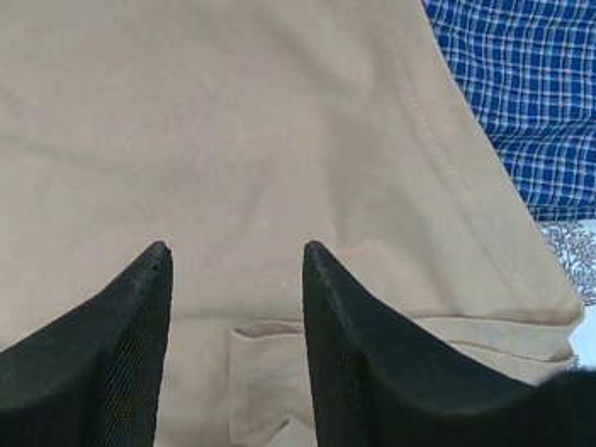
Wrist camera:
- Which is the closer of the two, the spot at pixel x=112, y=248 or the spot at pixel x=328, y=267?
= spot at pixel x=328, y=267
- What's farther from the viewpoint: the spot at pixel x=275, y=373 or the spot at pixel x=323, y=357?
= spot at pixel x=275, y=373
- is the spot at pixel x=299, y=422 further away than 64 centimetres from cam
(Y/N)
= N
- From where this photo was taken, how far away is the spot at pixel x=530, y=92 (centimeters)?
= 24.1
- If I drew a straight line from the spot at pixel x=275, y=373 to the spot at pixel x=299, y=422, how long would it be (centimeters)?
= 2.3
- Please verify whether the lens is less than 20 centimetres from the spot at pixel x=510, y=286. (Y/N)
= N
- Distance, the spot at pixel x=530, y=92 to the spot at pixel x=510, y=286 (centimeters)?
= 8.0
